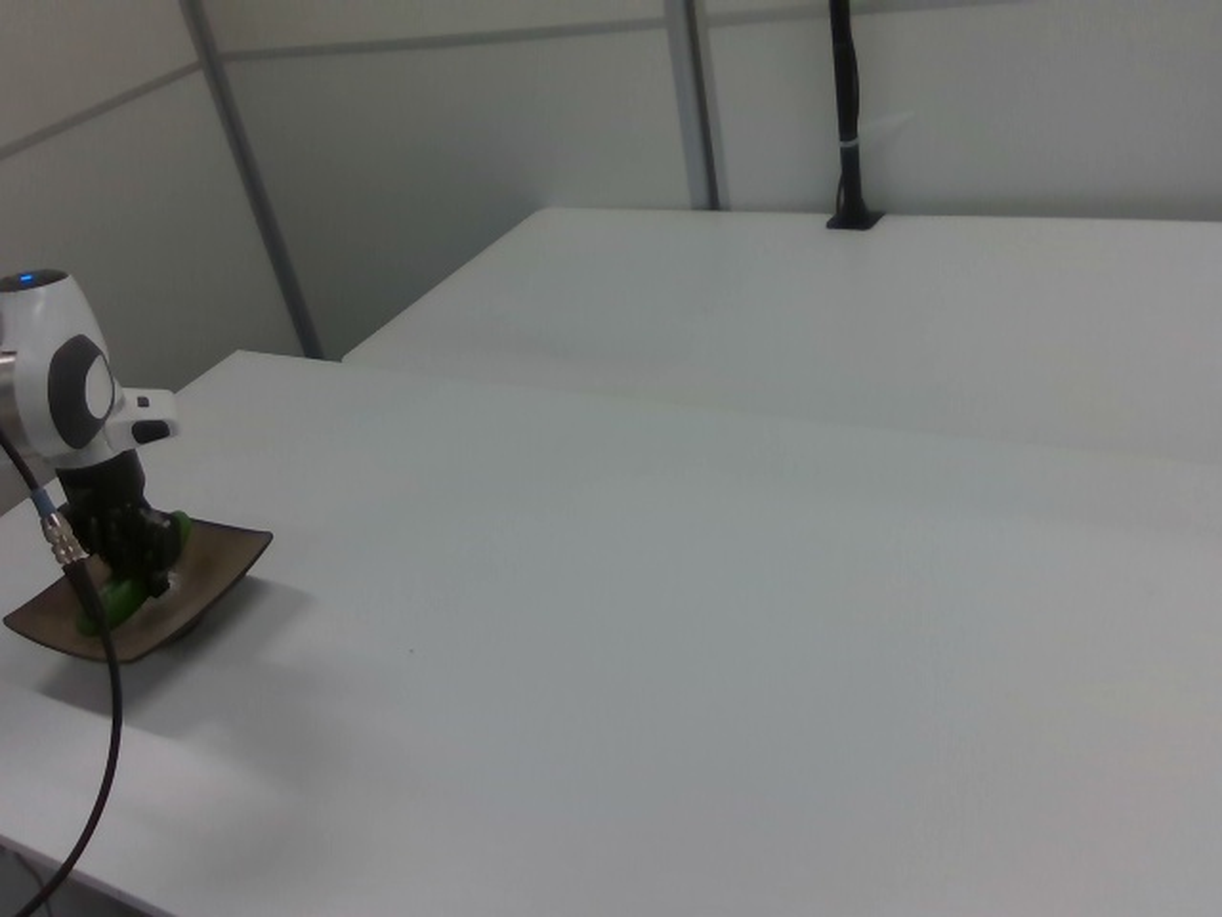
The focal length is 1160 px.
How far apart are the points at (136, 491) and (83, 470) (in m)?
0.055
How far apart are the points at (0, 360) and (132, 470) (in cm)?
19.9
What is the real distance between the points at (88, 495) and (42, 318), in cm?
19.9
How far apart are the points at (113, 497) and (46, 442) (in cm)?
16.1
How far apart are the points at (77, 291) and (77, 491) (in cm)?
20.1
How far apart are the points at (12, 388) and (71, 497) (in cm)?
20.0
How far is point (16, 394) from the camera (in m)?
0.958
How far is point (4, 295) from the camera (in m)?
1.004
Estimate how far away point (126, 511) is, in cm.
115.2
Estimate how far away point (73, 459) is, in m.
1.090
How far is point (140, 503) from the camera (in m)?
1.156
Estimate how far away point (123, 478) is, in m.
1.131
